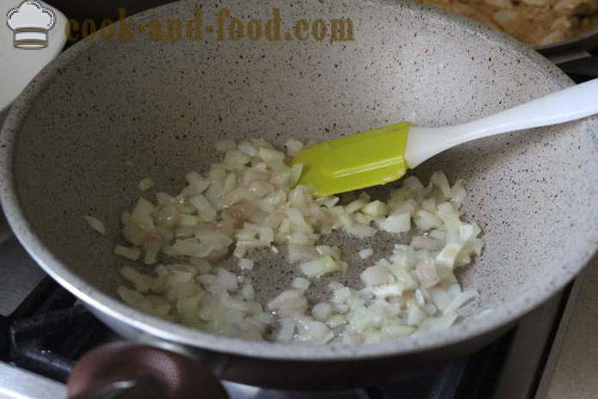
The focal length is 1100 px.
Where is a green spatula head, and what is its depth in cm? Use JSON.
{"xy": [355, 160], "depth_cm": 54.6}
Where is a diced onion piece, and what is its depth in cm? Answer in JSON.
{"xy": [320, 267], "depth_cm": 52.6}
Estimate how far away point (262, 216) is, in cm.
55.2
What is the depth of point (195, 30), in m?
0.555
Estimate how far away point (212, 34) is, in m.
0.559
